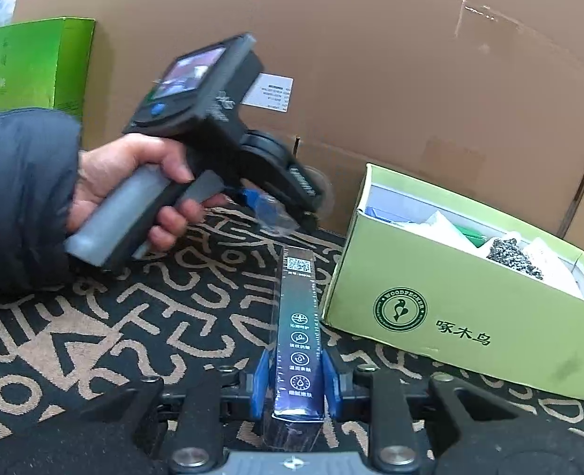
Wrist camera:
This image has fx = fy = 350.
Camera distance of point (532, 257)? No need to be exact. about 11 inches
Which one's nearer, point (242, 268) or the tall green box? point (242, 268)
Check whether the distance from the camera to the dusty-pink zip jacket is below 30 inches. dusty-pink zip jacket not found
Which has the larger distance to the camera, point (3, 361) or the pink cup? not in the image
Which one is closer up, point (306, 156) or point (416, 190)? point (416, 190)
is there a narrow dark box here yes
